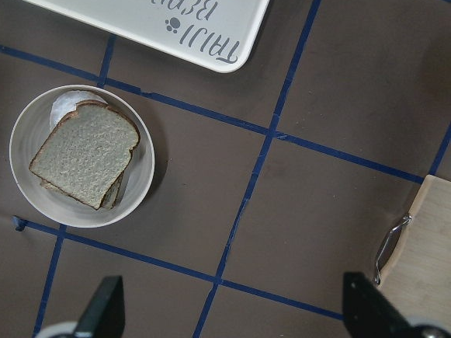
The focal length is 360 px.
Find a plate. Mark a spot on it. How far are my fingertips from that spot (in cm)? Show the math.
Where the fingertips would meet: pixel (231, 284), depth ≈ 16.0 cm
Plate: pixel (30, 130), depth ≈ 49.8 cm
Ahead = object depth - fingertip depth = 49.8 - 16.0 = 33.8 cm
Right of the fingertips ≈ -25.6 cm
Down from the fingertips ≈ -8.6 cm
Total distance = √(ahead² + right² + down²) = √(33.8² + (-25.6)² + (-8.6)²) = 43.3 cm
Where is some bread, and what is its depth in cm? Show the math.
Pixel: (84, 157)
Edge pixels: (54, 129), (122, 172)
Apparent span = √((122 - 54)² + (172 - 129)²) = 80 px
True span ≈ 10.2 cm
Distance = focal length × true span / apparent span = 360 × 10.2 / 80 = 45.9 cm
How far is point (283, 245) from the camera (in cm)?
53.4
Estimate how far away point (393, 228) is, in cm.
52.1
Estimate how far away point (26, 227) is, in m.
0.538
